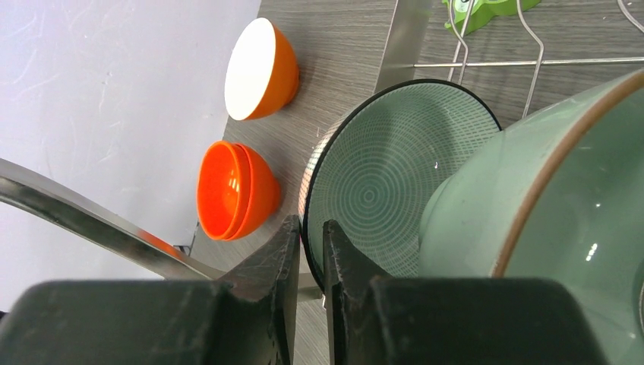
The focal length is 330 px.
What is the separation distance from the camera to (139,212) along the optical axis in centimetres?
60.1

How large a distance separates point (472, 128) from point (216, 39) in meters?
0.51

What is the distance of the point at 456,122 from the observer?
15.2cm

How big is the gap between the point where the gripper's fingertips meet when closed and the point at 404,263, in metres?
0.05

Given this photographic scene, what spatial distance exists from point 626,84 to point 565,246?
70 mm

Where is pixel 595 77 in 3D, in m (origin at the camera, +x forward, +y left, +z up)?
(0.173, -0.148, 0.058)

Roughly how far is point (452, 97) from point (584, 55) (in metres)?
0.10

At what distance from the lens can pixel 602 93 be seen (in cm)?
6.8

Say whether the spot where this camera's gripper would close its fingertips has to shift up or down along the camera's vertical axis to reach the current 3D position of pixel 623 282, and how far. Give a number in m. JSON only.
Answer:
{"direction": "down", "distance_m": 0.018}

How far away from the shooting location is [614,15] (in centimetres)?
17.0

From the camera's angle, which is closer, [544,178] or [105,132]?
[544,178]

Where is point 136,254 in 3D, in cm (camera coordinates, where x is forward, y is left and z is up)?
(13.3, 7.4, -2.8)

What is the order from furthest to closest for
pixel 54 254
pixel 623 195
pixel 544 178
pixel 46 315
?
pixel 54 254
pixel 623 195
pixel 544 178
pixel 46 315

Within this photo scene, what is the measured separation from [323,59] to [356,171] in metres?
0.25

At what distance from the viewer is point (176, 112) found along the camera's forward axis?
0.56 m

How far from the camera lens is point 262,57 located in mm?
368

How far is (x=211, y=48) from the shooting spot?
0.55 metres

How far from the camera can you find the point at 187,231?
671 millimetres

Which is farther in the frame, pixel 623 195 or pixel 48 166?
pixel 48 166

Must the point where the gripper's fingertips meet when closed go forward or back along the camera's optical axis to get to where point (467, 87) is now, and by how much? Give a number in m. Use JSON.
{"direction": "forward", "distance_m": 0.079}

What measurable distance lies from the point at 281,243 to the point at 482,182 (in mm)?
63

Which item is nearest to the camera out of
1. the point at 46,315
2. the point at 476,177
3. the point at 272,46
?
the point at 46,315

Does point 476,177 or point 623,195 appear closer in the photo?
point 476,177

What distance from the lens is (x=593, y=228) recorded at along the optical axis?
11.7 centimetres

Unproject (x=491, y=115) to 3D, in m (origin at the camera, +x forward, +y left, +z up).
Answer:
(0.146, -0.078, 0.032)

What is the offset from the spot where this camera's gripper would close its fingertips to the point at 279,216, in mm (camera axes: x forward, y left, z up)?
(243, 43, -17)

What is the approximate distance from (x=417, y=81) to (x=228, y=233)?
27.3cm
